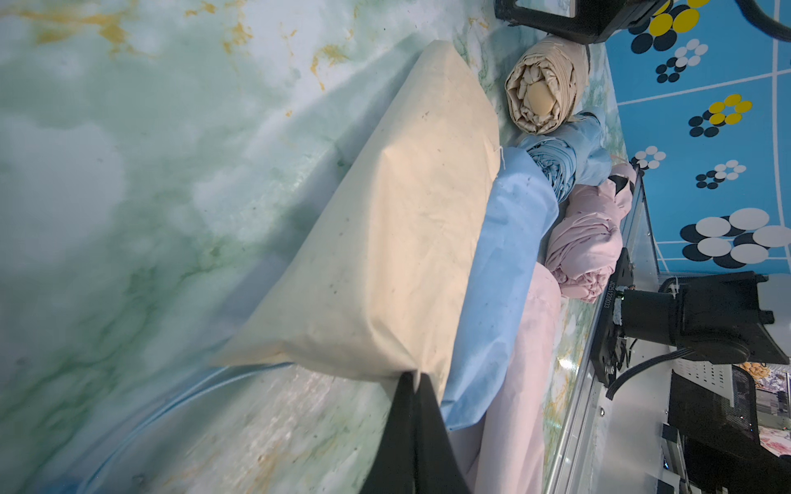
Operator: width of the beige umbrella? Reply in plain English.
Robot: It measures about 58mm.
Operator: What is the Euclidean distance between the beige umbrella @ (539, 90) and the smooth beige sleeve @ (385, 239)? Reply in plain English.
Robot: That's roughly 185mm.
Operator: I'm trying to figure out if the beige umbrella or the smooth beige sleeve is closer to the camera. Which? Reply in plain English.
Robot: The smooth beige sleeve, by the look of it.
